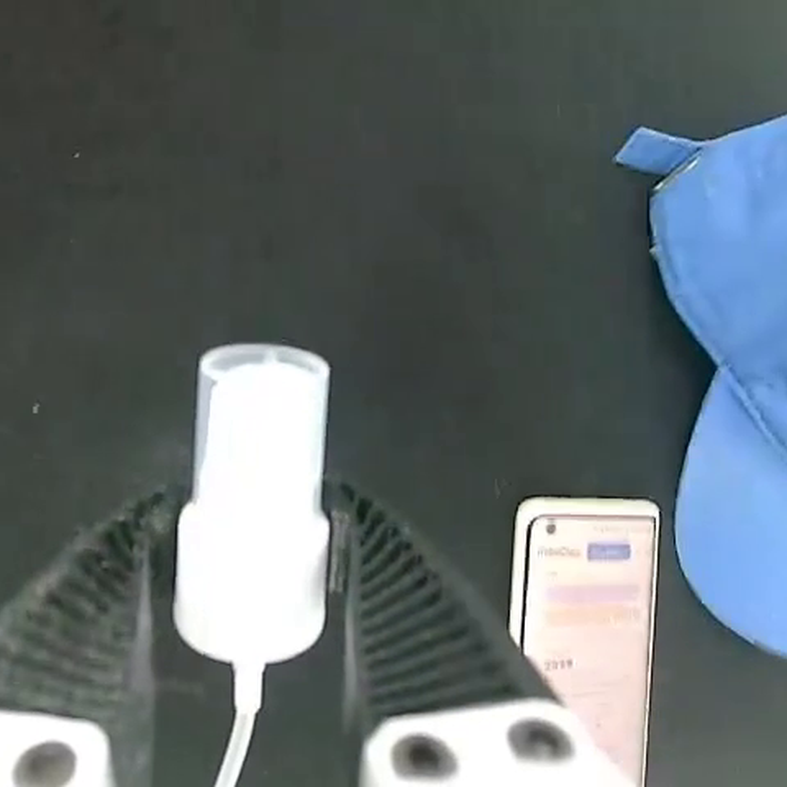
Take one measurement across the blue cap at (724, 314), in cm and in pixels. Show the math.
Physical size ~ 22.4 cm
Endpoints: (724, 136), (724, 625)
Apparent size = 625 - 136 = 489 px
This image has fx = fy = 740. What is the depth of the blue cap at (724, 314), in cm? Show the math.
Distance from the camera = focal length * physical size / apparent size = 740 * 22.4 / 489 = 33.9 cm
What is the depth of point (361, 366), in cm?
28.5
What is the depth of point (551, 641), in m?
0.321
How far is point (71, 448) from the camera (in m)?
0.243
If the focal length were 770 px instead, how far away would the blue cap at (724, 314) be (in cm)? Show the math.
Distance from the camera = focal length * physical size / apparent size = 770 * 22.4 / 489 = 35.3 cm
